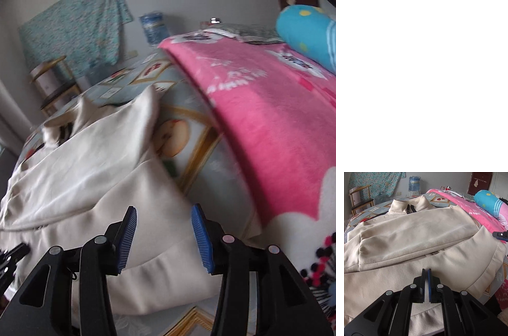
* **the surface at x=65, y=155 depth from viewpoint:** 26.1 cm
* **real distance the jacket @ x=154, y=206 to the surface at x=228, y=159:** 10.3 cm
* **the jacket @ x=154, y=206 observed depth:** 14.3 cm
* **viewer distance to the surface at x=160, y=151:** 21.6 cm
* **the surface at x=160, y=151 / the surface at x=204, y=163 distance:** 6.5 cm
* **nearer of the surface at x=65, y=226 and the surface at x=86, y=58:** the surface at x=65, y=226
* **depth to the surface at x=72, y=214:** 18.1 cm
